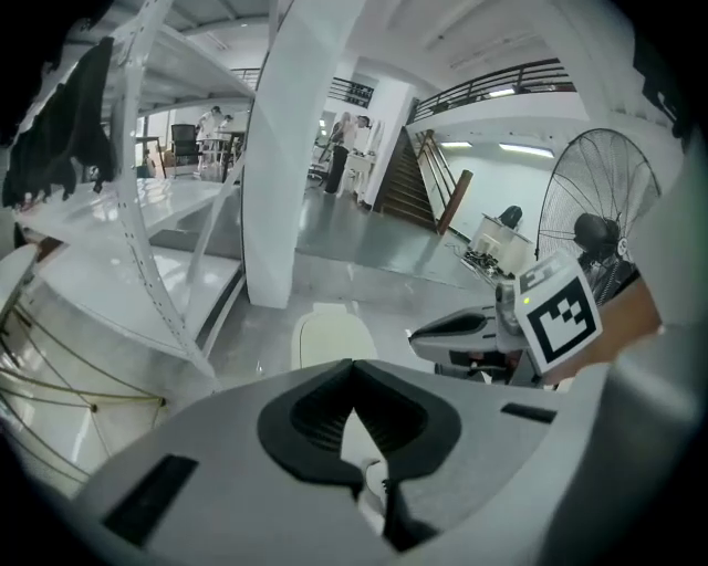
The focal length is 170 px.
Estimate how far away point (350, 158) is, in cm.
246.3
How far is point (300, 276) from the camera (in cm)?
101.3
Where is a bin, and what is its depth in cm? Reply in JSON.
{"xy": [326, 337], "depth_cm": 41.1}
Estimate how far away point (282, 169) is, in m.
0.521
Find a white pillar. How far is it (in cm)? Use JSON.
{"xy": [300, 167], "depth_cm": 53.1}
